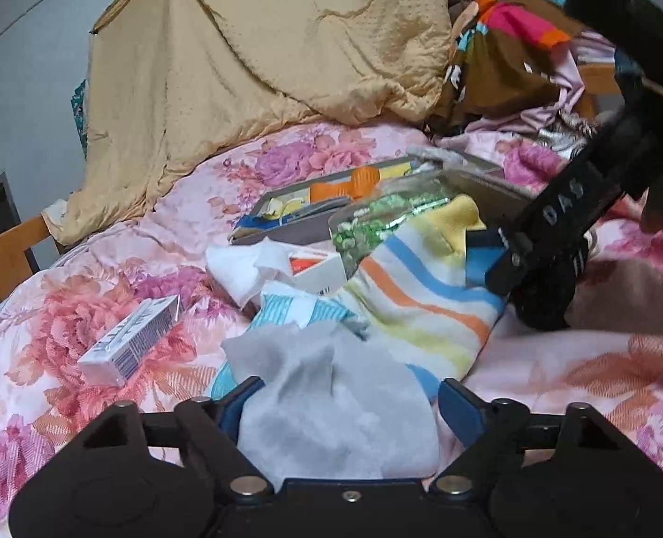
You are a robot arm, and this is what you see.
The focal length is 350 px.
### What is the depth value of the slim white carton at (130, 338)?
0.256 meters

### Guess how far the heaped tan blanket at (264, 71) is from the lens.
0.875 meters

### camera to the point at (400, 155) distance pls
0.723 meters

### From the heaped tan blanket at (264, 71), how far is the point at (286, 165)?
0.386 meters

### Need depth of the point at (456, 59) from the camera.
0.647 meters

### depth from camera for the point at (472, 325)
0.191 meters

